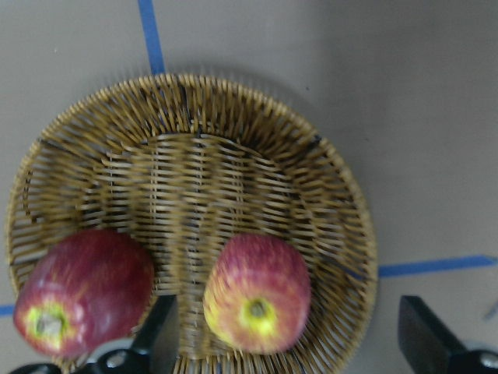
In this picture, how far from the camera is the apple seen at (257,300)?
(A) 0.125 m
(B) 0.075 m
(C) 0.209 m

C

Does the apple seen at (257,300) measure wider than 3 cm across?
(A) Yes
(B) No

A

